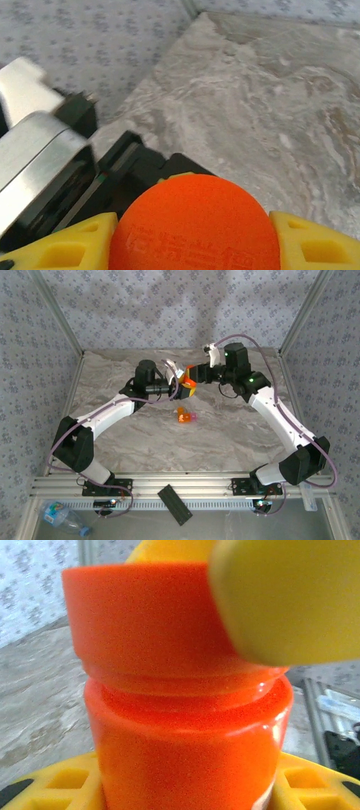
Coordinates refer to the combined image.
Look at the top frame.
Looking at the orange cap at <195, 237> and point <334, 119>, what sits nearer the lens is the orange cap at <195, 237>.
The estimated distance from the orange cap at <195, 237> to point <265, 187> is 0.373 m.
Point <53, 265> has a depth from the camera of 0.063 m.
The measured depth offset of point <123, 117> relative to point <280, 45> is 0.140 m.
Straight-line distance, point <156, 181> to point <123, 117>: 0.576 m.
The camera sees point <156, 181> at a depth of 0.146 m.
